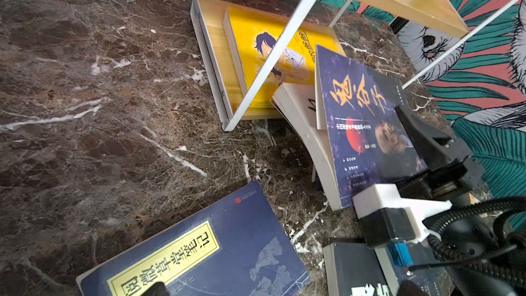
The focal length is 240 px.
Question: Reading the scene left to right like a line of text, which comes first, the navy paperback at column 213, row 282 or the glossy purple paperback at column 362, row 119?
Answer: the navy paperback

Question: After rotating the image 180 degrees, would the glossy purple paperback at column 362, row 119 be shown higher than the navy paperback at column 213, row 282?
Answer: no

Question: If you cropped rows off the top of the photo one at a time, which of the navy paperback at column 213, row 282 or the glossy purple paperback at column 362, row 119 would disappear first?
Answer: the glossy purple paperback

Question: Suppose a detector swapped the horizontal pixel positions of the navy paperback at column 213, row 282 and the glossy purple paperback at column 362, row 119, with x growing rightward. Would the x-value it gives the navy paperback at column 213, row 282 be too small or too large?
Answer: too large

